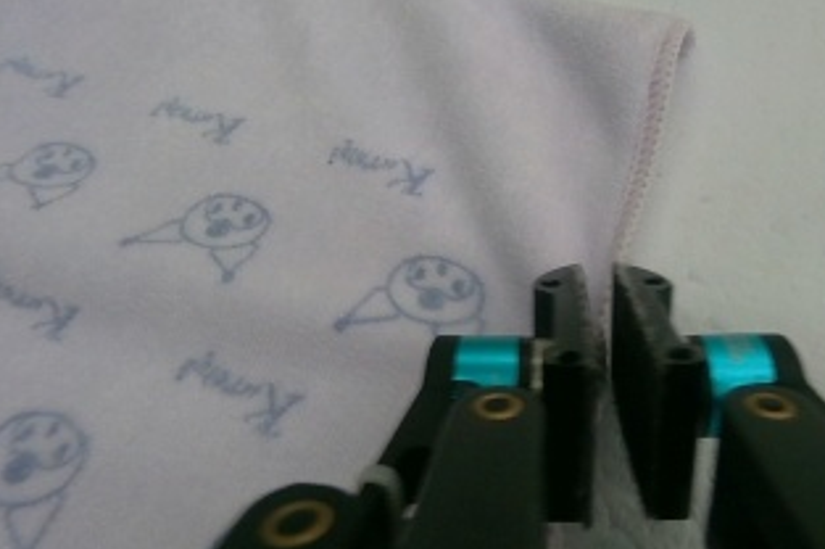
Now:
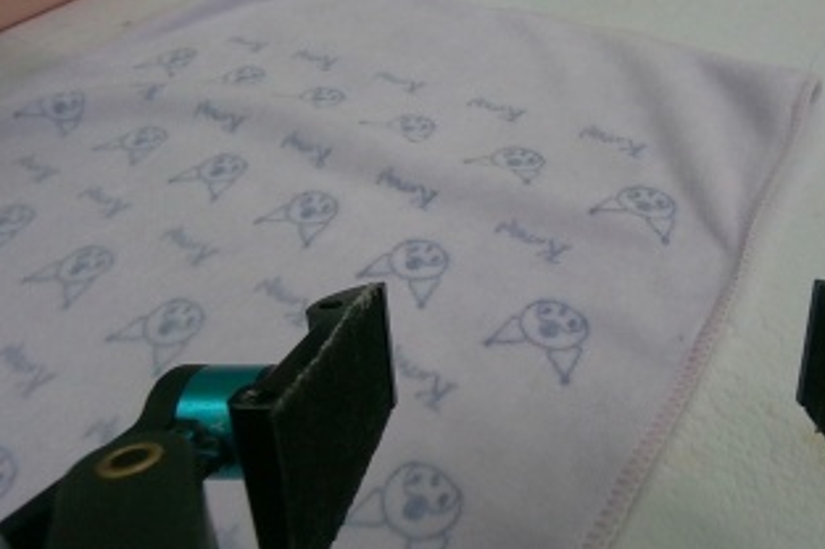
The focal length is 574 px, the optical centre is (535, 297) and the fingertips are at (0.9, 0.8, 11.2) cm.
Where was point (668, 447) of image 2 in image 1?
out of view
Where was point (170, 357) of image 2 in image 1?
out of view
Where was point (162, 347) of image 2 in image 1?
out of view
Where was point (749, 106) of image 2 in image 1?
[588, 82]
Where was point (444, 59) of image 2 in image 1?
[123, 28]
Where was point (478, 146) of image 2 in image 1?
[162, 200]
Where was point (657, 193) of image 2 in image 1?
[453, 267]
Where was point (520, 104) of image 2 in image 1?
[237, 106]
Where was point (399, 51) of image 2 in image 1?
[48, 15]
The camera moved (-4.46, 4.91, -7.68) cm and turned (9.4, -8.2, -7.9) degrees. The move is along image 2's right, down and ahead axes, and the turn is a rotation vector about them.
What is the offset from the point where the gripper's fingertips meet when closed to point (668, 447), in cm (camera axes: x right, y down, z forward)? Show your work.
Match in image 1: out of view, so can't triangulate
Depth by eye ≈ 14.4 cm
Right of the camera = (x - centre x) × depth / focal length = (668 - 535) × 14.4 / 574 = 3.3 cm
Down from the camera = (y - centre y) × depth / focal length = (447 - 297) × 14.4 / 574 = 3.8 cm
From the fingertips = (right, down, depth) - fingertips = (3.3, 3.8, 14.4) - (0.9, 0.8, 11.2) = (2.4, 3.0, 3.2) cm
If I closed now, would that point be between the fingertips? no
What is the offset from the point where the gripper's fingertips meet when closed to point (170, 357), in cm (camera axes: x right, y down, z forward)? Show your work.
Match in image 1: out of view, so can't triangulate
Depth by eye ≈ 17.5 cm
Right of the camera ≈ -11.3 cm
Down from the camera ≈ 1.9 cm
From the fingertips = (right, down, depth) - fingertips = (-11.3, 1.9, 17.5) - (0.9, 0.8, 11.2) = (-12.2, 1.1, 6.3) cm
If I closed now, would that point be between the fingertips? no
